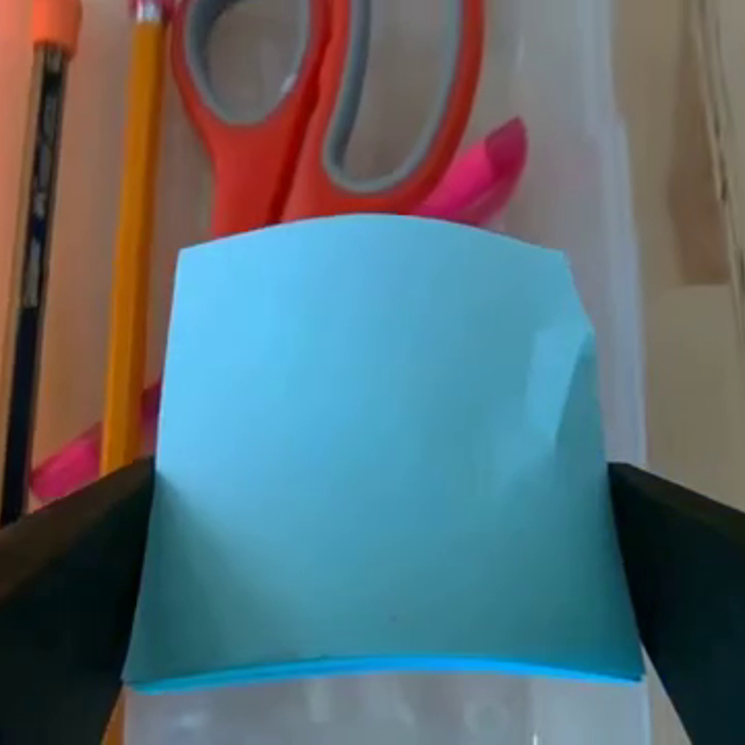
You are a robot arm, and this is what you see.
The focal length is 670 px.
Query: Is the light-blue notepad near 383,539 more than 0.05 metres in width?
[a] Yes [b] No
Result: [a]
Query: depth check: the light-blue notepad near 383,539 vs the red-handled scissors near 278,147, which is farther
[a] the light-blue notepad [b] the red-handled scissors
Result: [b]
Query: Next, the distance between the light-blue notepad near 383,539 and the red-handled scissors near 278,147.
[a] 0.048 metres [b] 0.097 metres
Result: [b]
